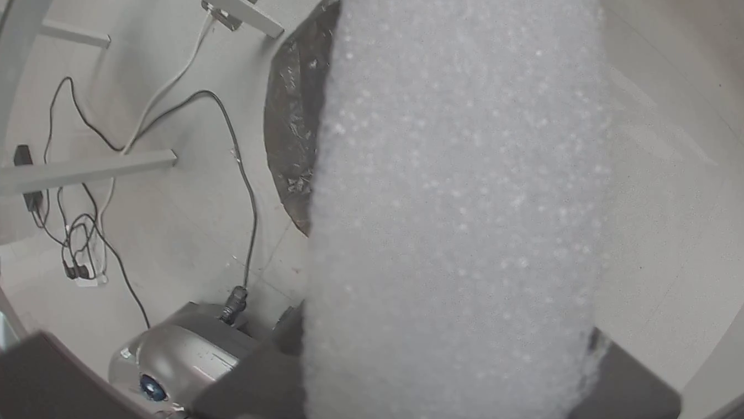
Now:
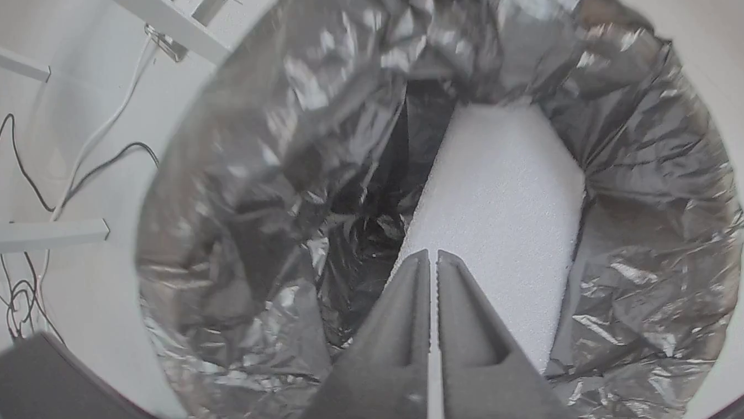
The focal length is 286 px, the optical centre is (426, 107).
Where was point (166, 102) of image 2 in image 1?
[227, 60]
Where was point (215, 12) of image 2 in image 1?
out of view
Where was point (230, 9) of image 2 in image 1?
out of view
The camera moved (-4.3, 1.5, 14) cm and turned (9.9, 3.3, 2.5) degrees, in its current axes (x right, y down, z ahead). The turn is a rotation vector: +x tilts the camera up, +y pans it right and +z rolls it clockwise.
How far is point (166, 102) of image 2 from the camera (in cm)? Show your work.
In image 1: (227, 60)
Lens distortion: too large to triangulate
Depth: about 30.1 cm
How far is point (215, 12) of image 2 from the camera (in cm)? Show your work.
In image 1: out of view, so can't triangulate
Depth: about 33.7 cm
